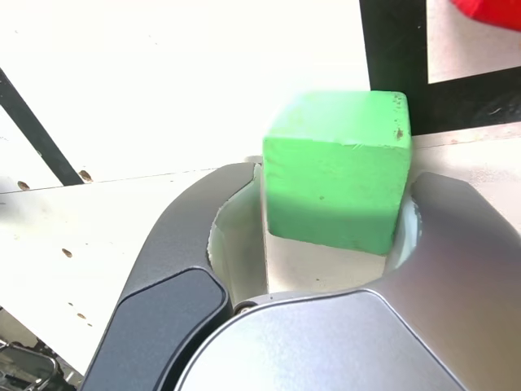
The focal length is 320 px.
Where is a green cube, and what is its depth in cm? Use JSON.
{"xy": [337, 147], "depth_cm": 8.5}
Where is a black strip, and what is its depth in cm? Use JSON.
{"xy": [53, 154], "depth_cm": 18.7}
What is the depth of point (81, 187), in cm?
19.8
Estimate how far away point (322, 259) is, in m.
0.171
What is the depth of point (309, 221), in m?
0.101
